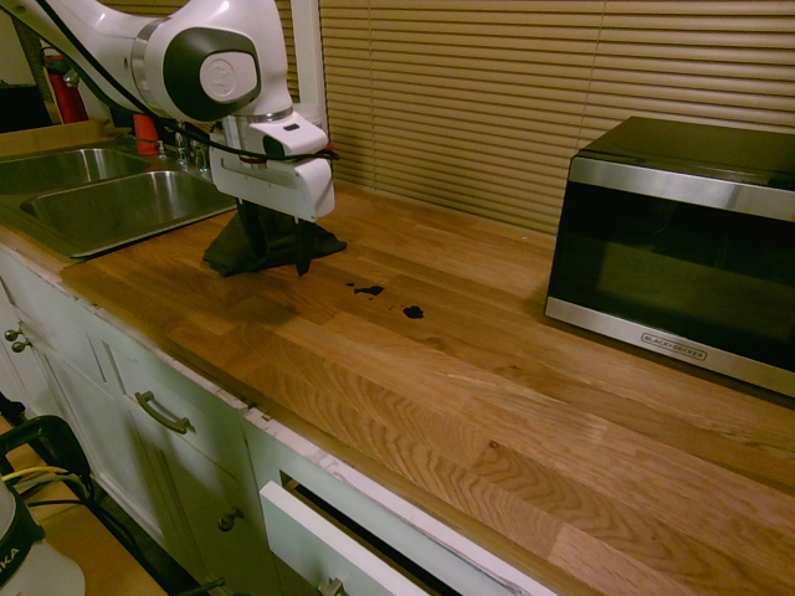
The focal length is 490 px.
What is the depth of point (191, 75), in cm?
46.2
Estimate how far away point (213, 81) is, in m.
0.477
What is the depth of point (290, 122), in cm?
58.7
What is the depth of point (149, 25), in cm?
47.1
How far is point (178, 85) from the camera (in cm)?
46.3
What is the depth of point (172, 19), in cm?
46.9
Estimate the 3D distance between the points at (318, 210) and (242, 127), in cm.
12.7
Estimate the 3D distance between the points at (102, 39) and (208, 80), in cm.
12.3
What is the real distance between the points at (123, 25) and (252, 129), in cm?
15.2
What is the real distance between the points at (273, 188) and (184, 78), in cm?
18.1
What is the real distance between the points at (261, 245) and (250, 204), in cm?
6.7
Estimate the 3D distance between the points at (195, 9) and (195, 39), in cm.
4.7
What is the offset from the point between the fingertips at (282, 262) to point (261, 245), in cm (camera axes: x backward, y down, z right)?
-1.0, -2.7, -3.4
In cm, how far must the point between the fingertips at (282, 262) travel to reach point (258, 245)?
4.5
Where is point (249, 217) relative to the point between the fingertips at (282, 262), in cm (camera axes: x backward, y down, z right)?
2.3, -6.2, -4.2
